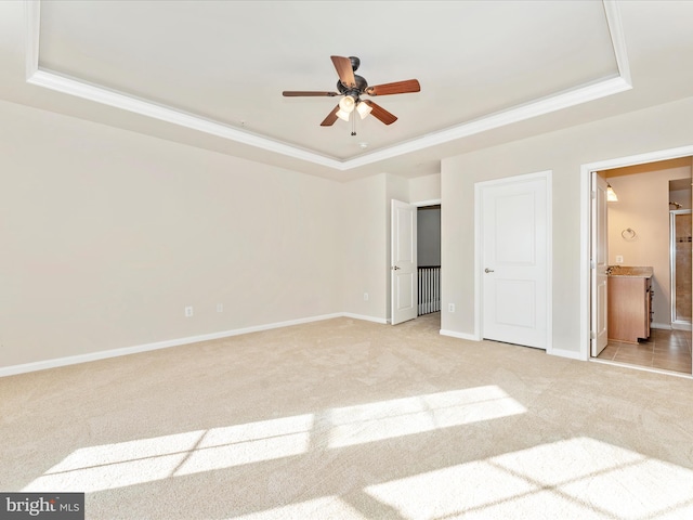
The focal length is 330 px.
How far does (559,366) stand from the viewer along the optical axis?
3.38 meters

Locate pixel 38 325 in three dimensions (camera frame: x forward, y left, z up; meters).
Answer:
(3.38, 3.16, -0.67)

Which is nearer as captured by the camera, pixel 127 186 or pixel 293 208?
pixel 127 186

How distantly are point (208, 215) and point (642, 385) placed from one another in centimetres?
513

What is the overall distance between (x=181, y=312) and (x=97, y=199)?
1.64 m

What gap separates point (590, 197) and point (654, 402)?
2.14m

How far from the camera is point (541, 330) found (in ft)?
13.1

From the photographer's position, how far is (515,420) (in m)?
2.27

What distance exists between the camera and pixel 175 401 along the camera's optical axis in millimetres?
2627

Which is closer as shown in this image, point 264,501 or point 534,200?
point 264,501

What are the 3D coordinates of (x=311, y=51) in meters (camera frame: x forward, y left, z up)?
(2.61, 0.28, 1.65)

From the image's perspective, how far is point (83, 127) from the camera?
362 centimetres

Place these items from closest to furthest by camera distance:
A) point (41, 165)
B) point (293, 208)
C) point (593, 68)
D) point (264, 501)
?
point (264, 501) → point (593, 68) → point (41, 165) → point (293, 208)

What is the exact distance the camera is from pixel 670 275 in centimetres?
498

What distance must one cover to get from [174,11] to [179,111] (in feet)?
5.19

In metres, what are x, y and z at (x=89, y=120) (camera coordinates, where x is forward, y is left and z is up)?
(3.63, 2.83, 1.53)

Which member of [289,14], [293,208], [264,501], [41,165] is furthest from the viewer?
[293,208]

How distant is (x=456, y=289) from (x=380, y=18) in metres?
3.50

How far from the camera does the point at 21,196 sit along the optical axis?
10.8 feet

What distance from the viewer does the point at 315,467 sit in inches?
70.7

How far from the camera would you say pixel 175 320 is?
431cm

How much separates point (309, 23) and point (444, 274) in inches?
142

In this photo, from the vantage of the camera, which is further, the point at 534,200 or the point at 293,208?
the point at 293,208
